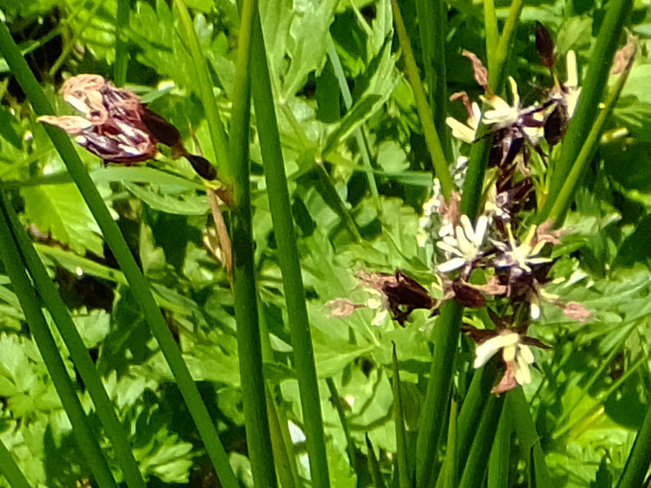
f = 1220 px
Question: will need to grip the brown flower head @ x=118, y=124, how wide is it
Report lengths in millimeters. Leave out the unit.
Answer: 6

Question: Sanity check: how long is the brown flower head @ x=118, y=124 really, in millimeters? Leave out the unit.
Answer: 16

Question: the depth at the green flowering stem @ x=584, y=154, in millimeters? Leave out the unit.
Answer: 108

